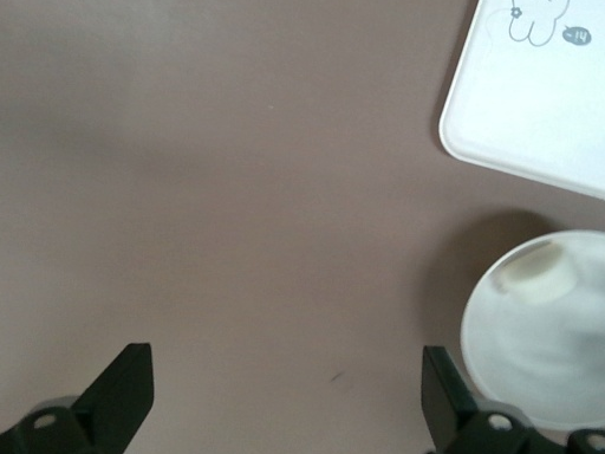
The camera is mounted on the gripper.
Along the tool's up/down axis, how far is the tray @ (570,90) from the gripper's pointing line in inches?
up: 5.6in

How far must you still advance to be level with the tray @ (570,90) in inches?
11.5in

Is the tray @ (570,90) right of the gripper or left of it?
right

